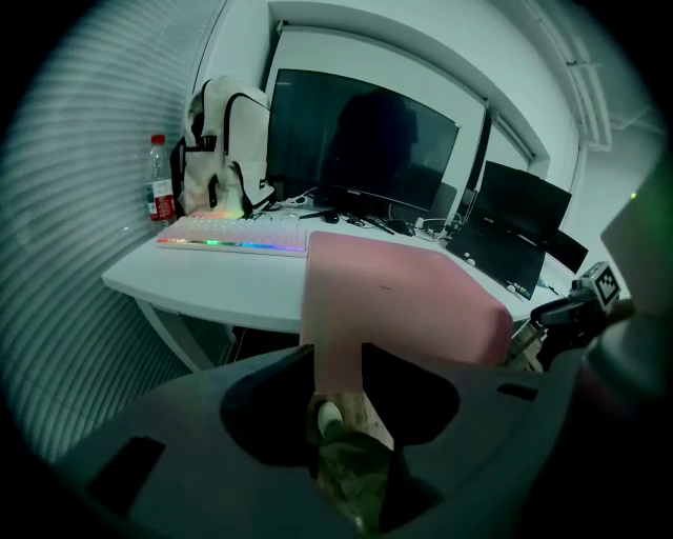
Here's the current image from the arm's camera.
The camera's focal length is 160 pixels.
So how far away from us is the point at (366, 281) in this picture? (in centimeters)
25.7cm
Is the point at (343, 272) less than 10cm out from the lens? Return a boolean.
false
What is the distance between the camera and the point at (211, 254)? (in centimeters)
23.8cm
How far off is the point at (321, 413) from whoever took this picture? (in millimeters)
570mm
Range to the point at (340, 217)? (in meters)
0.578m
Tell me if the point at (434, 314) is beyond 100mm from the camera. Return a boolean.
true
